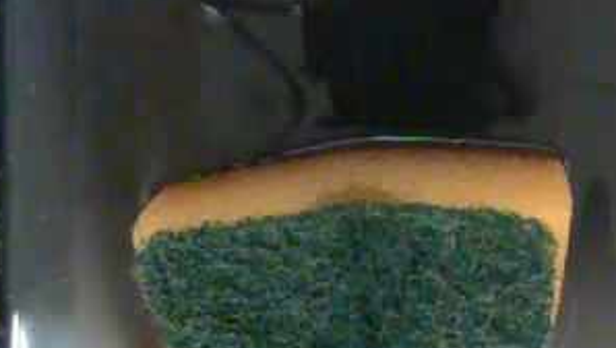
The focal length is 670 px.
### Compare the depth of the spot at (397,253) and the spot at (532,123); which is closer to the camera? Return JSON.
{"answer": "spot at (397,253)"}

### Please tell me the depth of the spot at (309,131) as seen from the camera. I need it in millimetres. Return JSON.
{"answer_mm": 104}

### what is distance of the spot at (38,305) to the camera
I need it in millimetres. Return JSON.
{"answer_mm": 115}

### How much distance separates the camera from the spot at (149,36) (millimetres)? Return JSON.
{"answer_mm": 104}

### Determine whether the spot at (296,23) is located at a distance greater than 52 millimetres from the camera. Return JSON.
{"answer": true}

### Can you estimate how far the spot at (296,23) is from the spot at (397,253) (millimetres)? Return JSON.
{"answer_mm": 41}

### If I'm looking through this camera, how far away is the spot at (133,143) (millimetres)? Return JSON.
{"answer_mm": 108}

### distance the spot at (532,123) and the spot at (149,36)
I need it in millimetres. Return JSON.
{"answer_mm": 58}

